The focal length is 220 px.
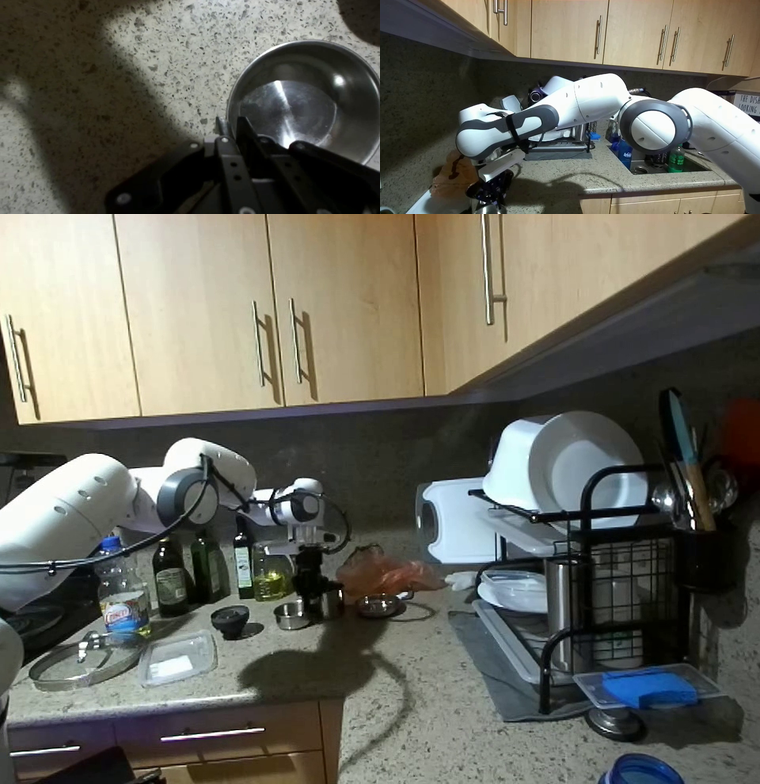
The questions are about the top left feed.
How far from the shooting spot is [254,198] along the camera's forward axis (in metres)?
0.075

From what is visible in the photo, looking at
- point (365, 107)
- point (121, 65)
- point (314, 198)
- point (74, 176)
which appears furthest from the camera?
point (74, 176)

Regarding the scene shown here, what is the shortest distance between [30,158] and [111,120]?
10.6 centimetres

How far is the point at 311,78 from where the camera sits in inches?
7.31

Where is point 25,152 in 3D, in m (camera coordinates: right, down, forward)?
(-0.183, 0.050, 0.240)

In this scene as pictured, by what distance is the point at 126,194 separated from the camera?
0.280 ft

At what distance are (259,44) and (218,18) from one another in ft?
0.141

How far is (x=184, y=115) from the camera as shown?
212mm

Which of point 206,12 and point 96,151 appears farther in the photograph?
point 96,151

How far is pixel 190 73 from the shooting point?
205 mm

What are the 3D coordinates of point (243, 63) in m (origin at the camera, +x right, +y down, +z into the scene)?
(0.047, -0.040, 0.198)

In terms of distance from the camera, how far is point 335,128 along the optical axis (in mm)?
189

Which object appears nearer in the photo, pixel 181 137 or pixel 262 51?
pixel 262 51

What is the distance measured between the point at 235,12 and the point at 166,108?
108 mm

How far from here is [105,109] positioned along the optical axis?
221 mm

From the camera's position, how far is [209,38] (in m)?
0.199

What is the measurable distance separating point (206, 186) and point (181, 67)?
11.8 cm

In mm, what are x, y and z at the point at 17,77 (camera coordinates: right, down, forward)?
(-182, -31, 228)

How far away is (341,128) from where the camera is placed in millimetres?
185

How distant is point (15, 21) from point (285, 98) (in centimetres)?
27.4

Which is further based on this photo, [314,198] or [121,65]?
[121,65]

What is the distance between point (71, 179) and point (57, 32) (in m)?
0.155

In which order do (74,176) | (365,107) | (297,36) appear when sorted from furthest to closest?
(74,176), (297,36), (365,107)
